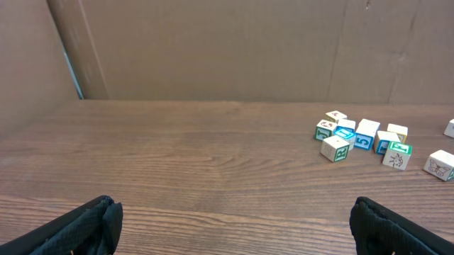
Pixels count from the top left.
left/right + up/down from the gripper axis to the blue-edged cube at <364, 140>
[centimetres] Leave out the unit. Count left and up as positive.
(-24.2, -12.6)
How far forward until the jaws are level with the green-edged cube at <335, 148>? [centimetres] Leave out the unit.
24.8
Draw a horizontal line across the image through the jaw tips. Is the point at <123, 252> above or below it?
below
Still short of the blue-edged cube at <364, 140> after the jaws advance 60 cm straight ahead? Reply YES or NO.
NO
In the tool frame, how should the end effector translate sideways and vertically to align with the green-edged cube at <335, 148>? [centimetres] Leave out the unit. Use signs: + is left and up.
(-17.5, -12.1)
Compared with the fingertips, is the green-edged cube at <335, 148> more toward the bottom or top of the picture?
top
